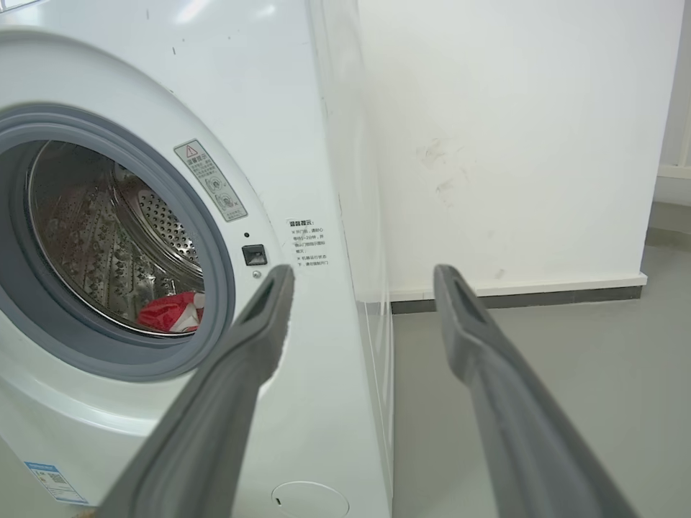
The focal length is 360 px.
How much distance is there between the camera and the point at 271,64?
26.9 centimetres

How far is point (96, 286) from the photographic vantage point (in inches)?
26.39

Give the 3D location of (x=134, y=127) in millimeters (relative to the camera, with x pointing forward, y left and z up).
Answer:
(326, 191, 120)

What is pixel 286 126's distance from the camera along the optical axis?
0.944ft

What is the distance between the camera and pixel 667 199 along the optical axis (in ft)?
4.161

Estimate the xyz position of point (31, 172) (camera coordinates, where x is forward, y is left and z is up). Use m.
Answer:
(0.454, 0.401, 0.111)

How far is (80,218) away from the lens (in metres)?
0.648

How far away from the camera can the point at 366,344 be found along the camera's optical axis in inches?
15.67

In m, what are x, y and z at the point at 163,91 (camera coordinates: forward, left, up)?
(0.301, 0.153, 0.142)

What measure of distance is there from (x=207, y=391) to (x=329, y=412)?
38.8 centimetres

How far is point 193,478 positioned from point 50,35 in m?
0.386

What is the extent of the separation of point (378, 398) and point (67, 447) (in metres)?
0.482

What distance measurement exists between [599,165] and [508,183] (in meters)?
0.208

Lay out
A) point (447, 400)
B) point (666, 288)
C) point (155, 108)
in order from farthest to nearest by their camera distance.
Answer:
point (666, 288)
point (447, 400)
point (155, 108)

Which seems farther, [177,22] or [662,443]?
[662,443]

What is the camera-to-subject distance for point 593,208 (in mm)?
845

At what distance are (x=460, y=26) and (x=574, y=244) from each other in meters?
0.594

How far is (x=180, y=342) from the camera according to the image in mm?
520

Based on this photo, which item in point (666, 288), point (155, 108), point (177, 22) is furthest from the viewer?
point (666, 288)

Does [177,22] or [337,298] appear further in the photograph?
[337,298]

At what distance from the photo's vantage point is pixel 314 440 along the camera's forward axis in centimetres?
45.3

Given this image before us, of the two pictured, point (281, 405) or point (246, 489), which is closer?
point (281, 405)

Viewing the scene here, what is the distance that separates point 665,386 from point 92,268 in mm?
1128
